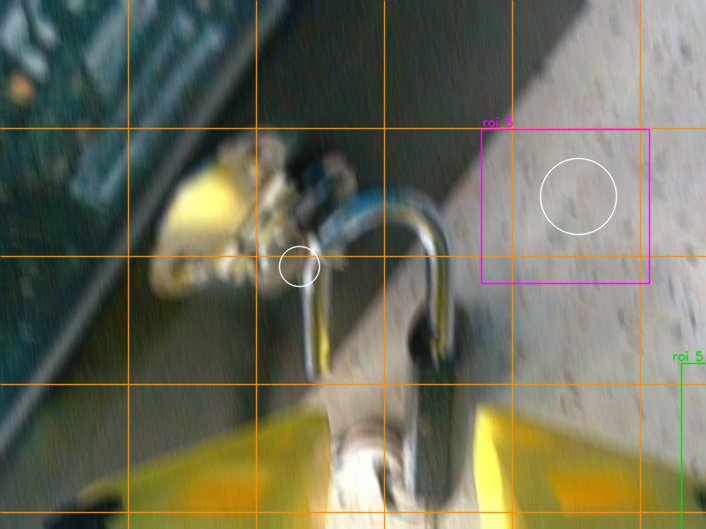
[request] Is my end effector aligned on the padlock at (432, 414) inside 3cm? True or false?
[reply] True
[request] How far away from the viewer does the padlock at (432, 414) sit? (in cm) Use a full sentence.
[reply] Looking through the camera, the padlock at (432, 414) is about 11cm away.
